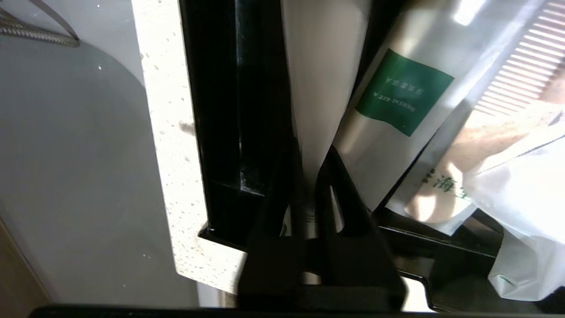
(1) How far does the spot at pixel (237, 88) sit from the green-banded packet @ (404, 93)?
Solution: 3.2 inches
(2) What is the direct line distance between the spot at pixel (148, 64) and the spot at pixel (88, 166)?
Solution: 44.8 inches
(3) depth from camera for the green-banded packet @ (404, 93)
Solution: 4.5 inches
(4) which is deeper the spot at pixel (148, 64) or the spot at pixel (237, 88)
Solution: the spot at pixel (148, 64)
